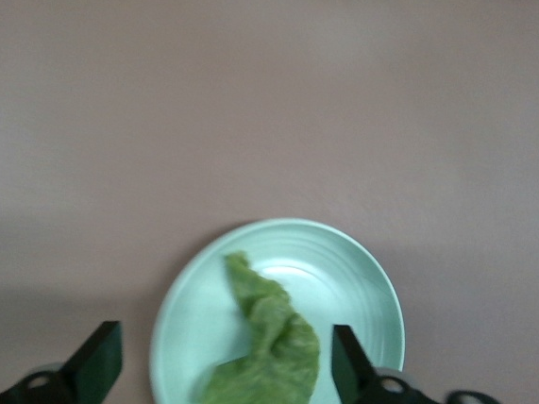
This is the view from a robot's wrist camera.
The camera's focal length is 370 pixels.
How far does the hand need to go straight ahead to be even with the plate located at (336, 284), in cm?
The plate located at (336, 284): 13.6 cm.

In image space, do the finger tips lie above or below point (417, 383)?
In the camera image, the finger tips are above point (417, 383).

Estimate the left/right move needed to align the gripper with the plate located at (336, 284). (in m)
About 0.081 m right, I think.

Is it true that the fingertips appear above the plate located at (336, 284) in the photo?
No.

